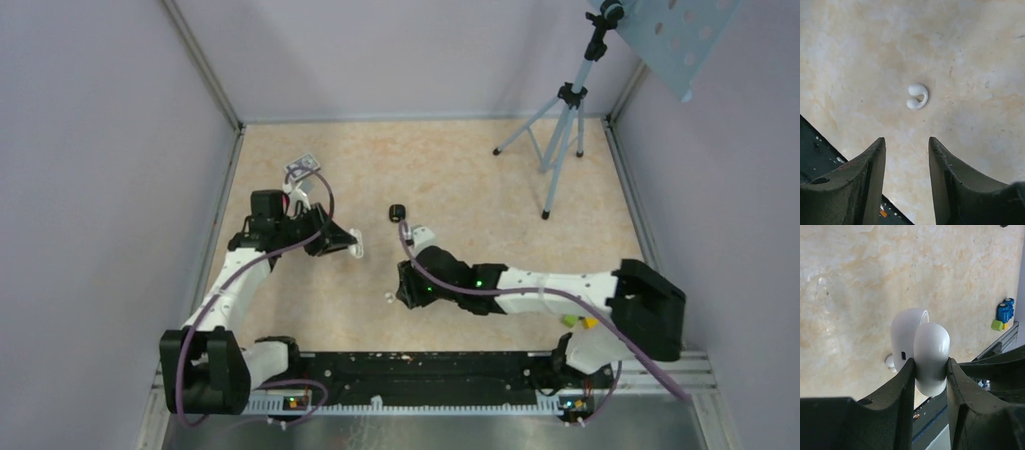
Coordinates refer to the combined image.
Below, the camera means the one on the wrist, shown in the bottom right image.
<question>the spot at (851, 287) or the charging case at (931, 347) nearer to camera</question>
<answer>The charging case at (931, 347) is closest.</answer>
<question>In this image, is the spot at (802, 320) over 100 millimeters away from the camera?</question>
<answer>Yes</answer>
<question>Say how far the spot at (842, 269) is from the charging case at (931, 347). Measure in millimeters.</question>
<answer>161 millimeters or so.</answer>
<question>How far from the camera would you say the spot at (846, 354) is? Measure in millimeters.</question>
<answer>259 millimeters from the camera.</answer>
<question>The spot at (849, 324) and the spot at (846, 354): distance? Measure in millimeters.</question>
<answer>About 38 millimeters apart.</answer>
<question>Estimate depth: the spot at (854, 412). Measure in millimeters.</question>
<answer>37 millimeters from the camera.</answer>
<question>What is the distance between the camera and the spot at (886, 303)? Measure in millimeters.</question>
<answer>That's 287 millimeters.</answer>
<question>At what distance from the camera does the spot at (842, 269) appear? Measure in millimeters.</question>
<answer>Maybe 231 millimeters.</answer>
